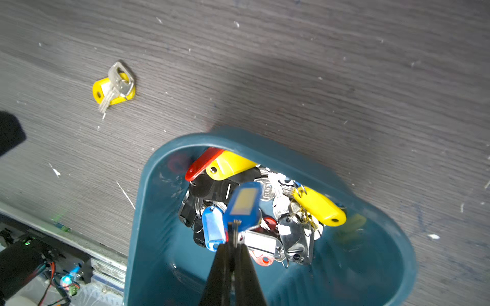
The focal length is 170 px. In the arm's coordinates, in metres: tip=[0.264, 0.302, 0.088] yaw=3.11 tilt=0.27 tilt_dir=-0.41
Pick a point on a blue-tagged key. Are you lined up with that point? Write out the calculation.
Blue-tagged key: at (211, 231)
Spot straight below the gripper: (258, 181)
Offset right in the picture ≈ -0.036 m
Offset up in the picture ≈ -0.035 m
Picture right, in the arm's axes = (cos(yaw), sin(yaw)) = (cos(3.11), sin(3.11)) = (-1.000, 0.032)
Picture up, in the arm's axes = (-sin(yaw), cos(yaw)) = (-0.032, -1.000)
Move = offset right × picture right + offset up × picture up = -0.036 × (-1.000, 0.032) + (-0.035) × (-0.032, -1.000) = (0.037, 0.034) m
Goal = tip + move = (0.264, 0.302) + (0.037, 0.034) = (0.301, 0.336) m
Distance to move = √(0.037² + 0.034²) = 0.050 m
Lined up (within 0.02 m)? 0.050 ≥ 0.02, so no
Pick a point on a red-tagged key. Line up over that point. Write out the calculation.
Red-tagged key: at (199, 162)
Spot straight below the gripper: (258, 181)
Offset right in the picture ≈ -0.040 m
Offset up in the picture ≈ 0.030 m
Picture right, in the arm's axes = (cos(yaw), sin(yaw)) = (cos(3.11), sin(3.11)) = (-1.000, 0.032)
Picture up, in the arm's axes = (-sin(yaw), cos(yaw)) = (-0.032, -1.000)
Move = offset right × picture right + offset up × picture up = -0.040 × (-1.000, 0.032) + 0.030 × (-0.032, -1.000) = (0.039, -0.031) m
Goal = tip + move = (0.264, 0.302) + (0.039, -0.031) = (0.303, 0.271) m
Distance to move = √(0.039² + (-0.031)²) = 0.050 m
Already lined up (within 0.02 m)? 0.050 ≥ 0.02, so no
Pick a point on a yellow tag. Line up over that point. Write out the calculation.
Yellow tag: at (317, 204)
Spot straight below the gripper: (258, 181)
Offset right in the picture ≈ 0.050 m
Offset up in the picture ≈ -0.002 m
Picture right, in the arm's axes = (cos(yaw), sin(yaw)) = (cos(3.11), sin(3.11)) = (-1.000, 0.032)
Picture up, in the arm's axes = (-sin(yaw), cos(yaw)) = (-0.032, -1.000)
Move = offset right × picture right + offset up × picture up = 0.050 × (-1.000, 0.032) + (-0.002) × (-0.032, -1.000) = (-0.050, 0.004) m
Goal = tip + move = (0.264, 0.302) + (-0.050, 0.004) = (0.214, 0.306) m
Distance to move = √((-0.050)² + 0.004²) = 0.050 m
Already lined up (within 0.02 m)? 0.050 ≥ 0.02, so no
